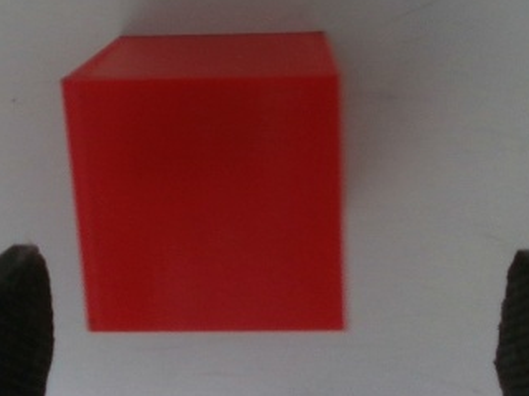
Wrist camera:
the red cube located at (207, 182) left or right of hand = left
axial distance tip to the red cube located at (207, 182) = 2.4 cm
